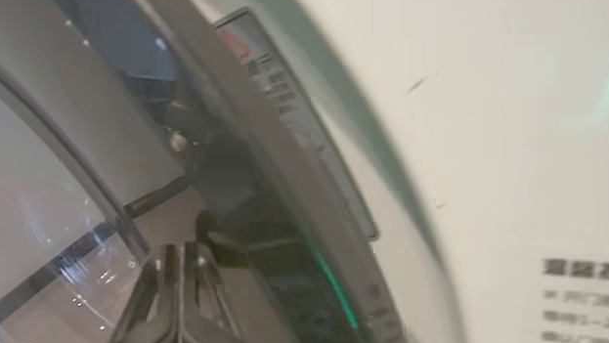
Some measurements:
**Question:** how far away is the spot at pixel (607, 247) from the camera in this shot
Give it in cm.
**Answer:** roughly 10.4 cm

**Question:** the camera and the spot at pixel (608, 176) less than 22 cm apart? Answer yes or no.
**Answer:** yes

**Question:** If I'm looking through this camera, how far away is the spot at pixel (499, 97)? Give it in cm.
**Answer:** roughly 9.6 cm

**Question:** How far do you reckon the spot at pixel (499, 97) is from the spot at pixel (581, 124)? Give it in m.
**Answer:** roughly 0.014 m

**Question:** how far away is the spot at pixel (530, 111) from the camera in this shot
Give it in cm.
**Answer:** roughly 9.5 cm

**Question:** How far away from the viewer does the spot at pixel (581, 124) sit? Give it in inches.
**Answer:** roughly 3.7 in

